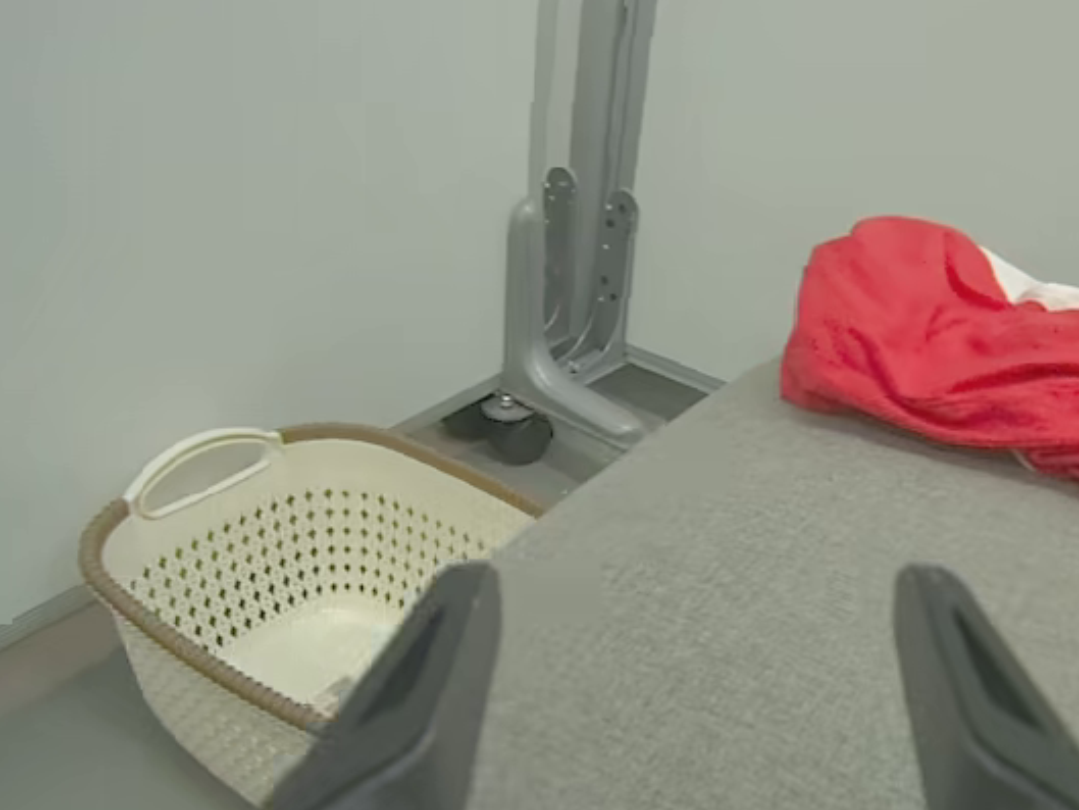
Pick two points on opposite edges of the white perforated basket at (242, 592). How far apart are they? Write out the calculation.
Real size ≈ 24.9 cm
Edges: (145, 697), (391, 435)
Size in pixels = sqrt((391 - 145)^2 + (697 - 435)^2) = 359 px
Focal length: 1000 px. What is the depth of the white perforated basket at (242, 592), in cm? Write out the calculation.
Depth = focal length * real size / size in pixels = 1000 * 24.9 / 359 = 69.4 cm
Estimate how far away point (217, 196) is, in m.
0.637
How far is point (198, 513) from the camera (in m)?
0.674
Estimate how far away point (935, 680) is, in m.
0.090
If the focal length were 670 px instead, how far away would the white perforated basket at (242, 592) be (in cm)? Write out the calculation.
Depth = focal length * real size / size in pixels = 670 * 24.9 / 359 = 46.5 cm
